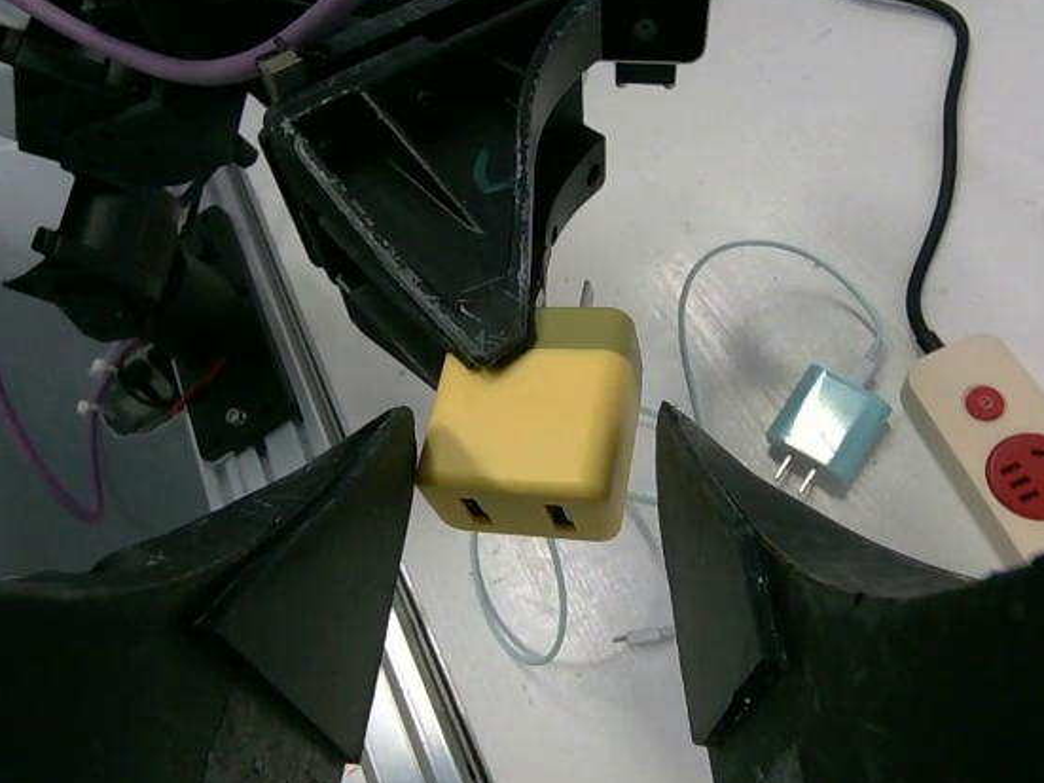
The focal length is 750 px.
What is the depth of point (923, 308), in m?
0.377
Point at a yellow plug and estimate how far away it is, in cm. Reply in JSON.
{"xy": [533, 437], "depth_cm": 14.6}
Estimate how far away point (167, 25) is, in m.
0.229
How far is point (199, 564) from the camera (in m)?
0.073
